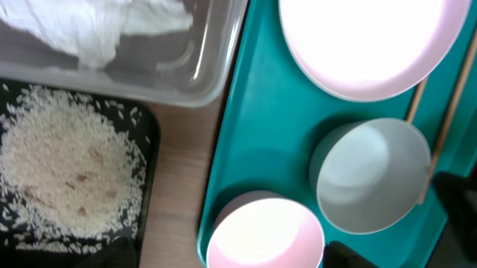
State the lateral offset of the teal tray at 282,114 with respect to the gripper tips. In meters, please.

Right: 0.053 meters

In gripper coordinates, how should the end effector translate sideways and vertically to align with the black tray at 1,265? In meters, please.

Left: 0.235 meters; down: 0.153 meters

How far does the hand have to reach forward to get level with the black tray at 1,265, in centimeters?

Around 13.1 centimeters

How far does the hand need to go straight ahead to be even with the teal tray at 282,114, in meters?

Around 0.203 meters

